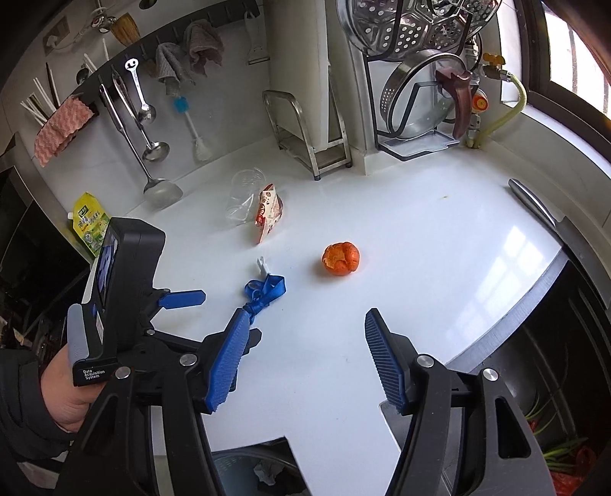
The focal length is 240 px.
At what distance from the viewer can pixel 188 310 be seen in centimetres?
30.0

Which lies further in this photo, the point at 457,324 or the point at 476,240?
the point at 476,240

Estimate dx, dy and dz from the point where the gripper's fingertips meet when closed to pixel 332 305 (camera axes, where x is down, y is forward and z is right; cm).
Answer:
(1.5, 13.0, 2.7)

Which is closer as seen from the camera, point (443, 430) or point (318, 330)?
point (443, 430)

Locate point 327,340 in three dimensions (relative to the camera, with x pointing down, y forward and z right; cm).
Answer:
(8.5, 23.5, 2.1)

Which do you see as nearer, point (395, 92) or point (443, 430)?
point (443, 430)

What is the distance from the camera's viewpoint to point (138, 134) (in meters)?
0.368

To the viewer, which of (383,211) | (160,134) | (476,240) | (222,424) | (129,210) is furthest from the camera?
(129,210)

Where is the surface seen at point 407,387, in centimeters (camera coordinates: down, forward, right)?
(4.5, 6.8, 3.5)

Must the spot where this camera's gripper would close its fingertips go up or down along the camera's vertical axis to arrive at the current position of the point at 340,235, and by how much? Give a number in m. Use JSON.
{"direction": "up", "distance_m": 0.069}

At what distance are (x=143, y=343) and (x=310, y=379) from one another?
0.516 feet

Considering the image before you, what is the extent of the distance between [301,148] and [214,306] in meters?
0.376

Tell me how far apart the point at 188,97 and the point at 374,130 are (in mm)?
414

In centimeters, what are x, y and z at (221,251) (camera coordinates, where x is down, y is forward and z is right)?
(-1.4, 35.9, -13.9)

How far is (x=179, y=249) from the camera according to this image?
0.393 metres

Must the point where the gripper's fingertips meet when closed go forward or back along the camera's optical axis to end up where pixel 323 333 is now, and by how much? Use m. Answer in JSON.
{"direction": "forward", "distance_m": 0.112}

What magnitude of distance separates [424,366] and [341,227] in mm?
273

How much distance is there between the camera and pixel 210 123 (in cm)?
45.7

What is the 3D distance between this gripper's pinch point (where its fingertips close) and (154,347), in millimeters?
110

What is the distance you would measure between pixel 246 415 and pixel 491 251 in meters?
0.358

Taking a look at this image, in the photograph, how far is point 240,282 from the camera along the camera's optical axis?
12.22 inches

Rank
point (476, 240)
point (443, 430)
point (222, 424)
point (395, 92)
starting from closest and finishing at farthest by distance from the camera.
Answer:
point (443, 430) → point (222, 424) → point (395, 92) → point (476, 240)

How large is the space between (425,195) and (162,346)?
39.2 centimetres

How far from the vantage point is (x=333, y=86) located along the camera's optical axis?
31.3 cm

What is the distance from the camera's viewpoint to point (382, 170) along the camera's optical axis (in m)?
0.400

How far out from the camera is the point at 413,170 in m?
0.383

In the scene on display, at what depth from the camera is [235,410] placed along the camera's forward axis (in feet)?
0.665
